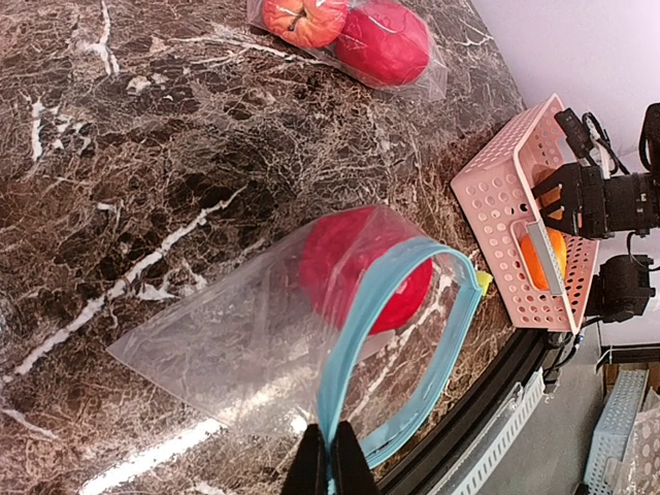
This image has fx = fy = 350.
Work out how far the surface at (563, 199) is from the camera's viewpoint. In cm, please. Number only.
27.0

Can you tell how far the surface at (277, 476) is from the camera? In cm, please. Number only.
19.6

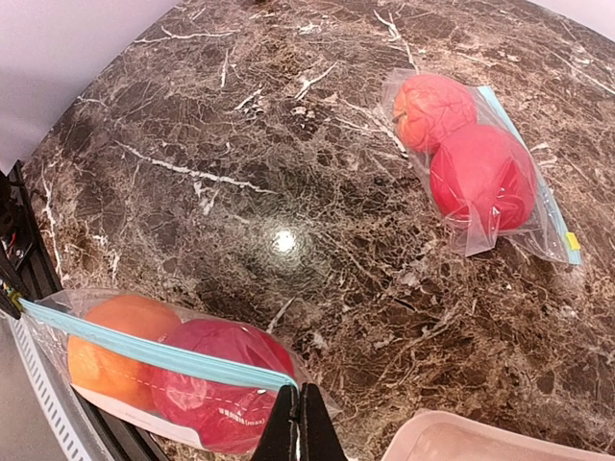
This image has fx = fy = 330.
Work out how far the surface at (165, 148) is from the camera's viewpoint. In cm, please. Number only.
36.2

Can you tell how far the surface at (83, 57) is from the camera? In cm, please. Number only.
49.8

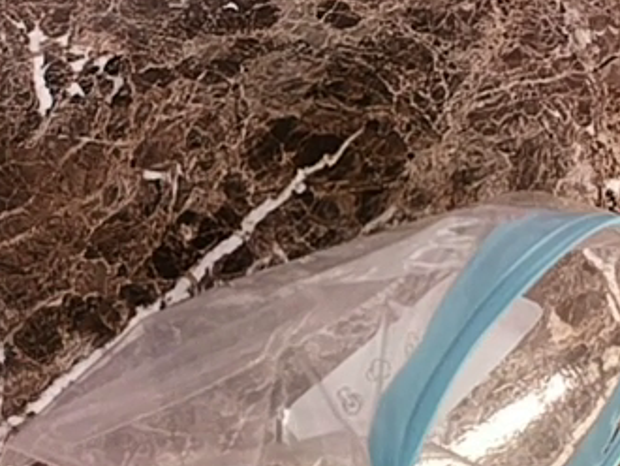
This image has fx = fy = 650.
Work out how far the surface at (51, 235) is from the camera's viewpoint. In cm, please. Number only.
23.6

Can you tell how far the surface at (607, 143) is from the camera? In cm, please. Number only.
29.6

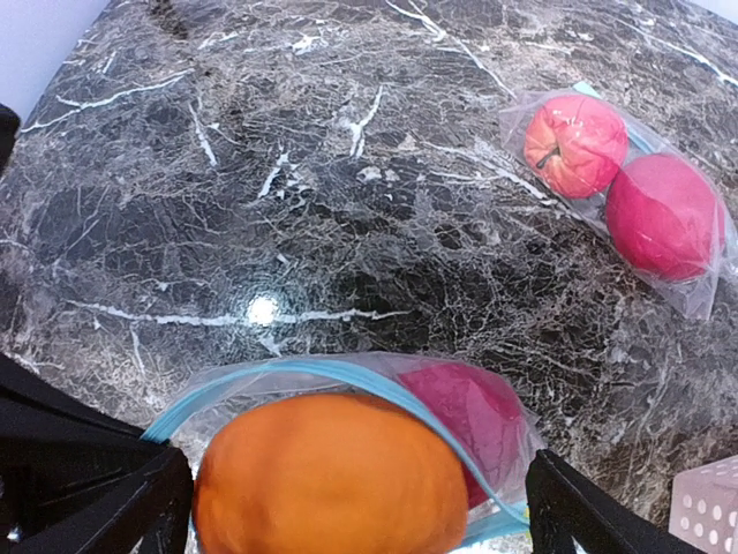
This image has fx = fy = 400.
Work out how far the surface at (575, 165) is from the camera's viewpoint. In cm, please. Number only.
19.6

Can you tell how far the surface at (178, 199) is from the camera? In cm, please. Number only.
28.3

